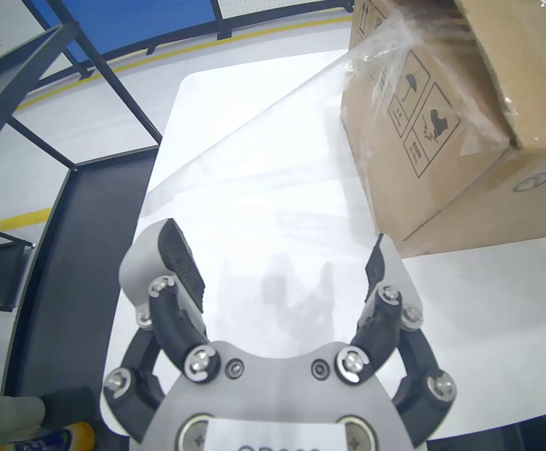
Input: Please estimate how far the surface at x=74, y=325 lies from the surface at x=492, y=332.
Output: approximately 754 millimeters
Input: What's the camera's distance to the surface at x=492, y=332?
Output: approximately 174 millimeters
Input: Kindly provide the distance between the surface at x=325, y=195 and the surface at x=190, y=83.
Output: approximately 391 millimeters
